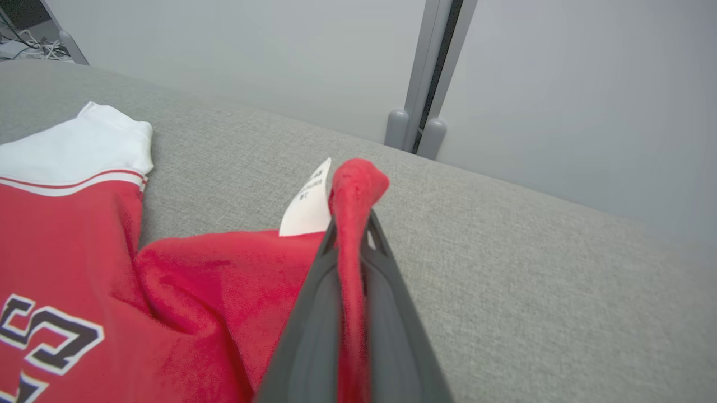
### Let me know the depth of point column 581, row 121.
Roughly 39.7 centimeters.

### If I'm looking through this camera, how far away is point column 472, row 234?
I'd estimate 19.0 centimeters.

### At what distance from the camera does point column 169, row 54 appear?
It's 60.9 centimeters away.

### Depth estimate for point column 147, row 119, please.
Around 25.4 centimeters.

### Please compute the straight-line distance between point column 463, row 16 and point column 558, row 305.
They're about 37.5 centimeters apart.

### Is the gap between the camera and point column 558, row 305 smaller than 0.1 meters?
No.

